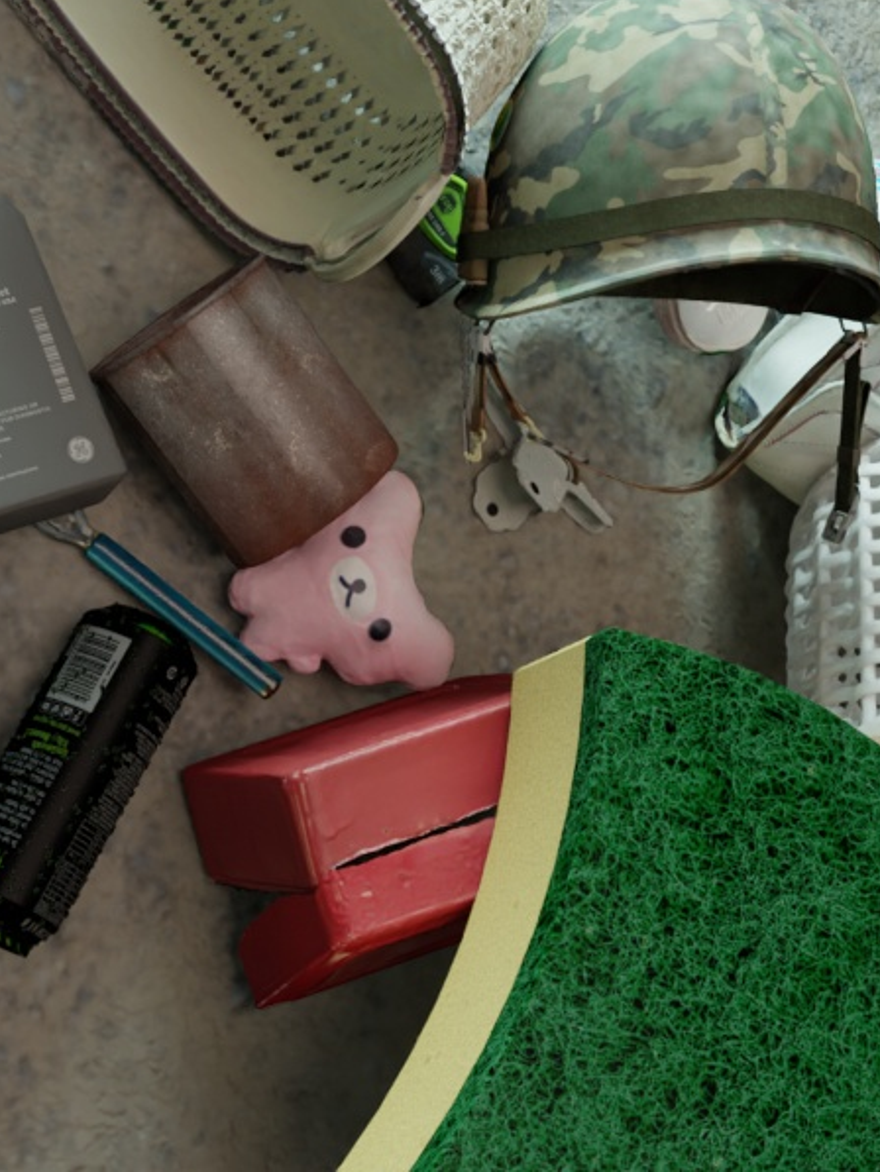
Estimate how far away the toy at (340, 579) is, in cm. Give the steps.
Opposite edges: (240, 636), (452, 637)
Physical span ≈ 9.3 cm
Span in the image = √((452 - 240)² + (637 - 636)²) = 212 px
Focal length ≈ 1800 px
Distance from the camera = focal length · physical span / span in the image = 1800 · 9.3 / 212 = 79.0 cm
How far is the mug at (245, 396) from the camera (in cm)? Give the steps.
Opposite edges: (171, 308), (328, 525)
Physical span ≈ 11.5 cm
Span in the image = √((328 - 171)² + (525 - 308)²) = 268 px
Distance from the camera = focal length · physical span / span in the image = 1800 · 11.5 / 268 = 77.2 cm
